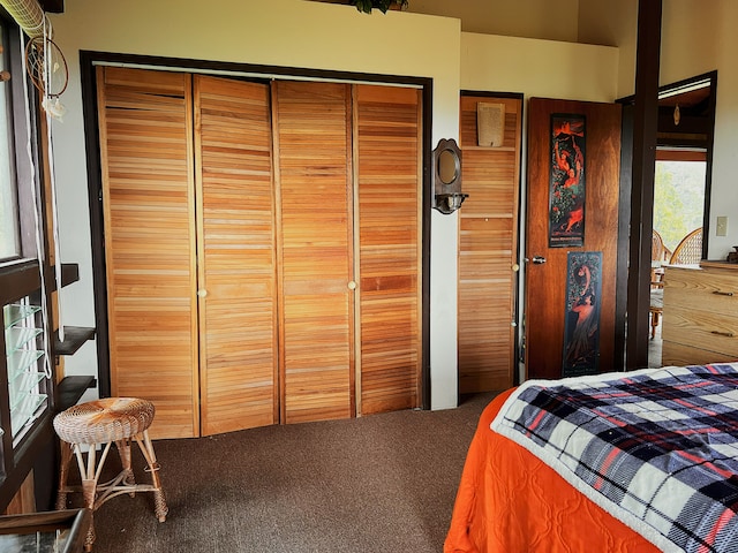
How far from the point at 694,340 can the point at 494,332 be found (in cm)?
126

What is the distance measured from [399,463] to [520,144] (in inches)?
89.0

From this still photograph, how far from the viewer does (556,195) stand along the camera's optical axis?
3.78m

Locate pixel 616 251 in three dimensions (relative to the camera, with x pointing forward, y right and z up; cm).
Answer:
(391, 175, 17)

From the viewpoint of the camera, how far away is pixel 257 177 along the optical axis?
2.98 m

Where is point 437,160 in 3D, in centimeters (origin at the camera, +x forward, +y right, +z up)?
(326, 40, 68)

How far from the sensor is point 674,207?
21.0ft

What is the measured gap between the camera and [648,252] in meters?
2.99

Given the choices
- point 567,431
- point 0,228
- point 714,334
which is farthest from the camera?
point 714,334

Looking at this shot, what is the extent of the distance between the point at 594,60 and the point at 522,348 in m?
2.07

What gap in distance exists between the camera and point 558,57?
3777mm

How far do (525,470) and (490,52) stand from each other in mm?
2974

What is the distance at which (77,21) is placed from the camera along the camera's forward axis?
2.64 metres

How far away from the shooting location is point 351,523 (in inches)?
84.3

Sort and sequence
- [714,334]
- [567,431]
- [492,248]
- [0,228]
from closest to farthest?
[567,431]
[0,228]
[714,334]
[492,248]

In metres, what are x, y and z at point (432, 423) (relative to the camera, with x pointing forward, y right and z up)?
(3.16, 0.37, -0.84)

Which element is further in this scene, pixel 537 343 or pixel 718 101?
pixel 537 343

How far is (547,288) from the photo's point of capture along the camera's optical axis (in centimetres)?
380

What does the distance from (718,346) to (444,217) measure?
154 cm

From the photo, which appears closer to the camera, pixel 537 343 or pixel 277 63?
pixel 277 63

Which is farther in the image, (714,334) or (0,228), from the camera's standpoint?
(714,334)

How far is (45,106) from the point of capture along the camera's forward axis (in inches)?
71.4

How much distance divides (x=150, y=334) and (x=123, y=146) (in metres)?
0.95
